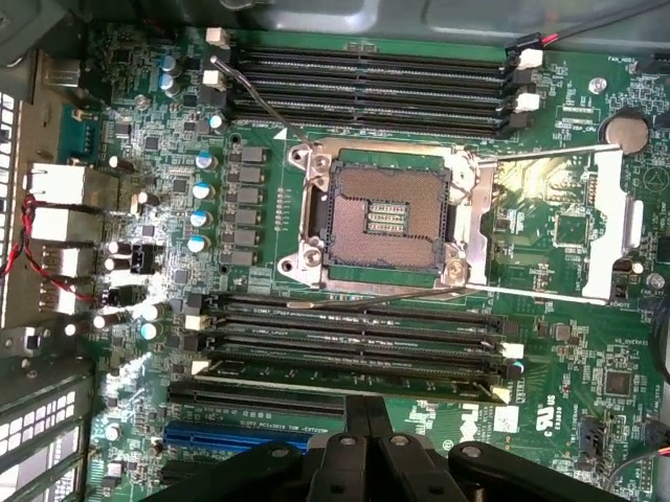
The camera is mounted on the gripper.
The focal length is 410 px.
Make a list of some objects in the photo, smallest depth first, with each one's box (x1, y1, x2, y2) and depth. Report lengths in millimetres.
1. silver metal screw: [462, 447, 482, 458], 97 mm
2. silver cylindrical capacitor: [104, 257, 131, 272], 198 mm
3. silver cylindrical capacitor: [93, 313, 126, 329], 198 mm
4. silver cylindrical capacitor: [107, 242, 132, 255], 199 mm
5. silver metal screw: [646, 273, 666, 291], 199 mm
6. black PCIe slot: [168, 381, 343, 418], 199 mm
7. silver cylindrical capacitor: [137, 191, 160, 207], 200 mm
8. blue PCIe slot: [163, 420, 311, 453], 200 mm
9. silver cylindrical capacitor: [189, 210, 213, 228], 201 mm
10. silver cylindrical capacitor: [108, 156, 135, 175], 202 mm
11. silver metal screw: [588, 77, 607, 94], 202 mm
12. silver cylindrical capacitor: [158, 54, 182, 78], 203 mm
13. silver cylindrical capacitor: [158, 74, 181, 97], 203 mm
14. black PCIe slot: [224, 318, 499, 348], 204 mm
15. black PCIe slot: [238, 47, 504, 78], 205 mm
16. black PCIe slot: [241, 66, 504, 98], 205 mm
17. green computer motherboard: [59, 25, 670, 501], 208 mm

